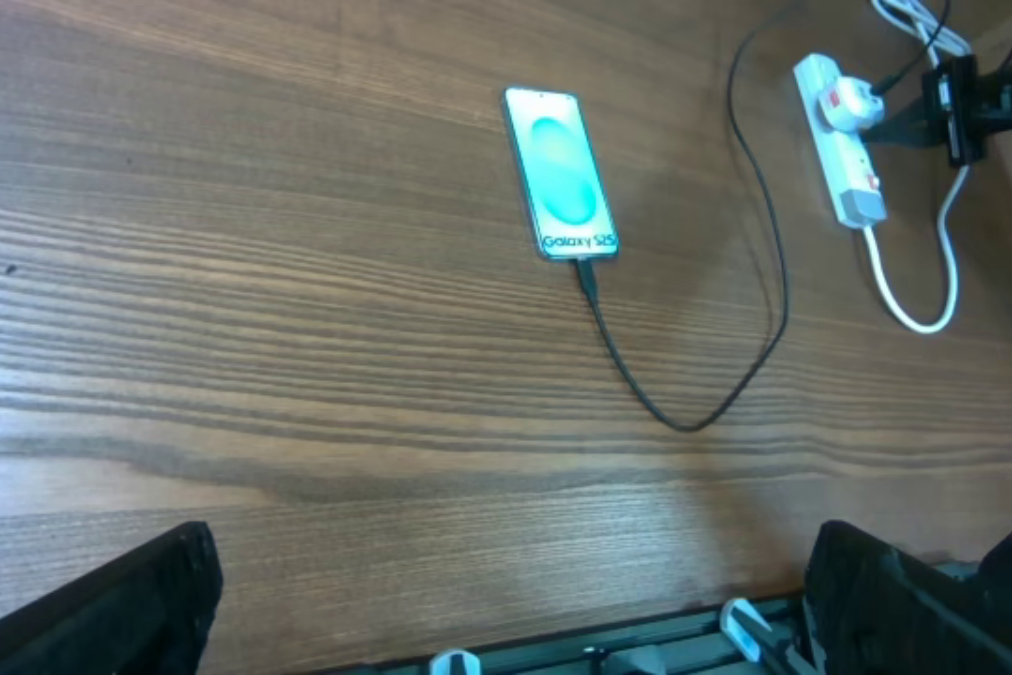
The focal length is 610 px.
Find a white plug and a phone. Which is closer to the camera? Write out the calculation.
White plug: pixel (851, 105), depth ≈ 62.0 cm
Phone: pixel (561, 177), depth ≈ 47.1 cm
Depths: 47.1 < 62.0
Answer: phone
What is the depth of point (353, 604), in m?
0.321
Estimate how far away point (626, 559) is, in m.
0.403
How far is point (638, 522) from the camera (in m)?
0.415
